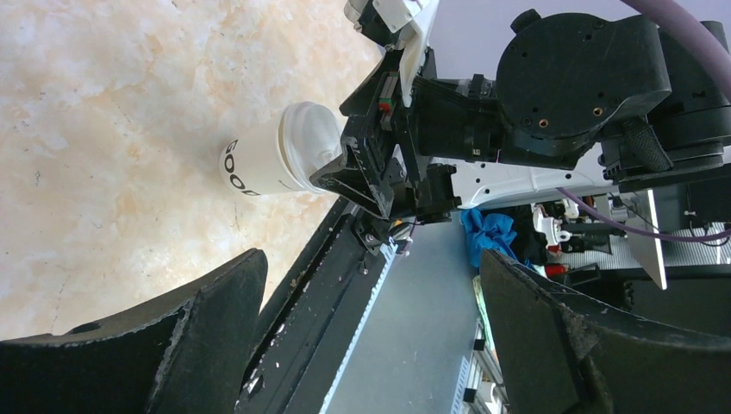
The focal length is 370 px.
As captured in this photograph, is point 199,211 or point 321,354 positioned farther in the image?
point 321,354

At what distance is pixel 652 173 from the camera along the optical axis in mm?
214

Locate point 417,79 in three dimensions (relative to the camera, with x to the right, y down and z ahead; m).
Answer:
(0.030, -0.084, 0.246)

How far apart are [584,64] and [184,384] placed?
188 millimetres

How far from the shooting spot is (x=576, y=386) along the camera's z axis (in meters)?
0.08

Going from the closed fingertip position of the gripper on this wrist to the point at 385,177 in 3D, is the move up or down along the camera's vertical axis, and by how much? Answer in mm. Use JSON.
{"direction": "up", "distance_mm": 41}

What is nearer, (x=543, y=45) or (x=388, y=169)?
(x=543, y=45)

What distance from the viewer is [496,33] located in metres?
0.70

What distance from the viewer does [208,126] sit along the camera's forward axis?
0.40 metres

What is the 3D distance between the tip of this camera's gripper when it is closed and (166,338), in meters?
0.08

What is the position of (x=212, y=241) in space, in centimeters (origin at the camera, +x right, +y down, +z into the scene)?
(-16.4, 3.5, 38.2)

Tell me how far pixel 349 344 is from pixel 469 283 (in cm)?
47.0

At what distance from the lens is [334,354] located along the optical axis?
0.49 metres

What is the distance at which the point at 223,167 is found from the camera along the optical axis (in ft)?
1.29

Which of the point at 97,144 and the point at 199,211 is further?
the point at 199,211

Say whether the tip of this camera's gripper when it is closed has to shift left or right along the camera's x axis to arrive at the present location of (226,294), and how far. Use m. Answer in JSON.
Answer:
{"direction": "left", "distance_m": 0.042}

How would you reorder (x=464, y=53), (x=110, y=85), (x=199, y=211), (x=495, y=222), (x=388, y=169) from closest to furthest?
(x=388, y=169)
(x=110, y=85)
(x=199, y=211)
(x=464, y=53)
(x=495, y=222)

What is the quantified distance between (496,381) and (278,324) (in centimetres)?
70.8

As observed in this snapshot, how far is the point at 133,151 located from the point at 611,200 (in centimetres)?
104.3

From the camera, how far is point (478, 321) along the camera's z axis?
925mm

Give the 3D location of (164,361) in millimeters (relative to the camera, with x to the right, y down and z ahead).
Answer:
(-43, 32, 76)

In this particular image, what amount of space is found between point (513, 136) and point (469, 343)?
0.77 meters

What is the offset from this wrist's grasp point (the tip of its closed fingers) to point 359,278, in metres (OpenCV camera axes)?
(-0.018, 0.088, 0.417)

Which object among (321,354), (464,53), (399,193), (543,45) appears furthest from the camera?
(464,53)

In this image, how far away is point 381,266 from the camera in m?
0.62

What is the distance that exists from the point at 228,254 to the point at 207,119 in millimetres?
145

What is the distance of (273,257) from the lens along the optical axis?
1.458 ft
